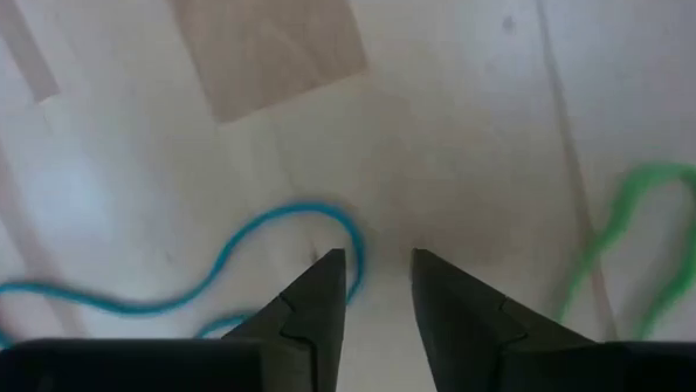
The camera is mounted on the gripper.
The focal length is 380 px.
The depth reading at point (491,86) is 97 mm.
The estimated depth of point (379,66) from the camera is 99 mm.
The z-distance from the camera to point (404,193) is 107 mm.
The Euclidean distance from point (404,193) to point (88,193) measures 100 mm.
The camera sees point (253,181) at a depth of 112 mm.
